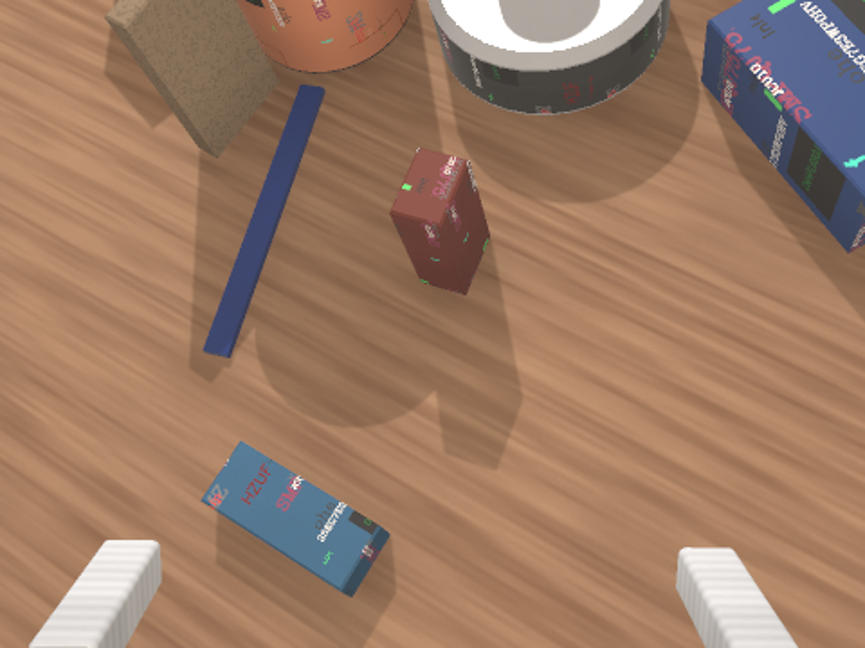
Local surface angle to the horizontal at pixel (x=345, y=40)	90°
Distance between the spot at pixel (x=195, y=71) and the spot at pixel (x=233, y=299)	8.0 cm
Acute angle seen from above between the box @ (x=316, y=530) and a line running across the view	32°
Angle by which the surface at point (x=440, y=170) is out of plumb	90°
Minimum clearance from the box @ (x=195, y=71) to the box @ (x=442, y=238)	9.2 cm
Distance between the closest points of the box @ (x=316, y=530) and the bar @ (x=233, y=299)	3.6 cm
